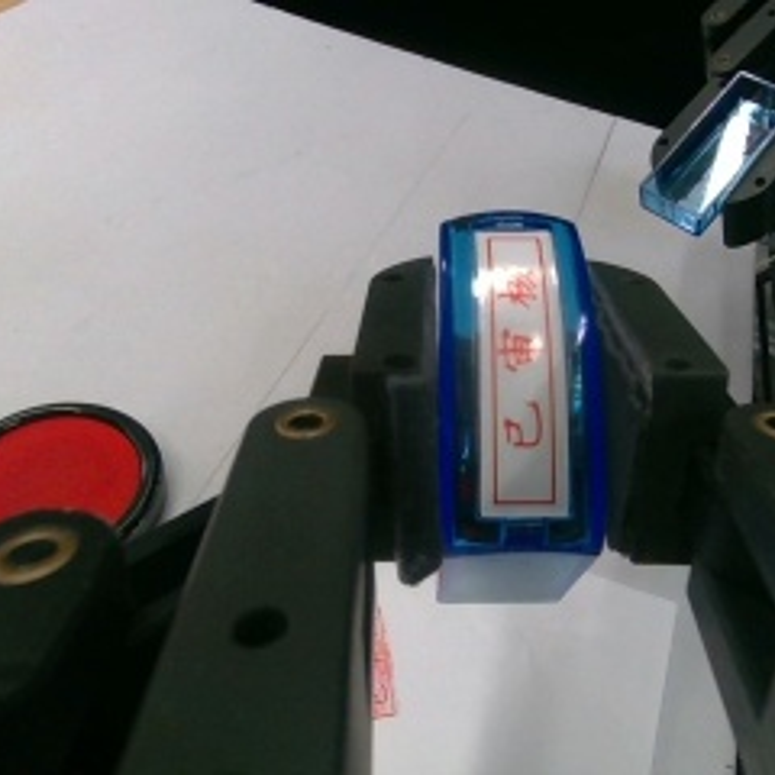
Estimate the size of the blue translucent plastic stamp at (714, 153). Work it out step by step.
Physical size ≈ 5.2 cm
Edges: (665, 218), (768, 85)
Apparent size = √((768 - 665)² + (218 - 85)²) = 168 px
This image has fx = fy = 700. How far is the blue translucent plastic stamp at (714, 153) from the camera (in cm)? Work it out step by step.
Depth = focal length × physical size / apparent size = 700 × 5.2 / 168 = 21.7 cm
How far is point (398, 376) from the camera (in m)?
0.084
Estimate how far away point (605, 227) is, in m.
0.403
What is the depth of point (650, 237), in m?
0.405
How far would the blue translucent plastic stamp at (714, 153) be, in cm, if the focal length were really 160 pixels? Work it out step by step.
Depth = focal length × physical size / apparent size = 160 × 5.2 / 168 = 5.0 cm
